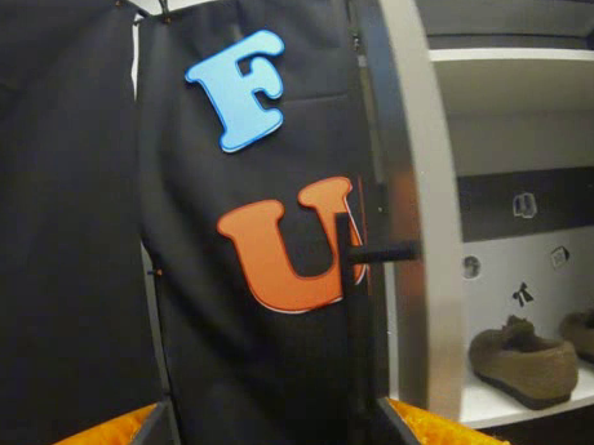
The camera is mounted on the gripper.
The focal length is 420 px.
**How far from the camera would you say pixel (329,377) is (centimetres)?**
94.4 centimetres.

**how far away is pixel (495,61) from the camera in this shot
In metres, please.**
0.387 metres.

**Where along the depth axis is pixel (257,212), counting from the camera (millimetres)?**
971 millimetres.

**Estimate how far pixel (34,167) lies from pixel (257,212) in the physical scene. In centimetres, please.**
51.7 centimetres.

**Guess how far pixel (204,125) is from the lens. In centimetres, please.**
100.2 centimetres.

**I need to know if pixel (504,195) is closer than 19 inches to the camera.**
No.

